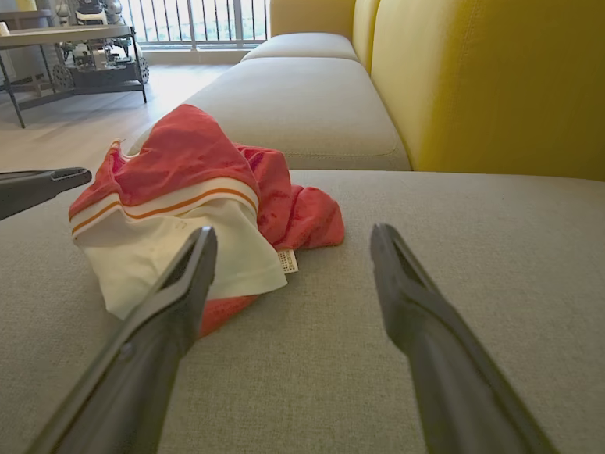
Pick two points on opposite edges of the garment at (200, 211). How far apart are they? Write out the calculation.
True span: about 16.7 cm
Edge pixels: (98, 277), (284, 159)
Apparent span = sqrt((284 - 98)^2 + (277 - 159)^2) = 220 px
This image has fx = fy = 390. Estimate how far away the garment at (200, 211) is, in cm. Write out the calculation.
Distance = focal length * true span / apparent span = 390 * 16.7 / 220 = 29.6 cm
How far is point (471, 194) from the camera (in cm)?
44.7
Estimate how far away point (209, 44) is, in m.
3.95
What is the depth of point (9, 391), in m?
0.24
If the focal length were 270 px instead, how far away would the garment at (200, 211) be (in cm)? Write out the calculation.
Distance = focal length * true span / apparent span = 270 * 16.7 / 220 = 20.5 cm
